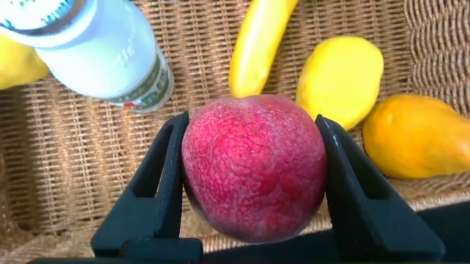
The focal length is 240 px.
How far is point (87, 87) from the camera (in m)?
0.104
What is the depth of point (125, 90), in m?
0.114
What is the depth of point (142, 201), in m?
0.082
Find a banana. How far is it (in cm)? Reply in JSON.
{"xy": [261, 45], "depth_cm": 18.9}
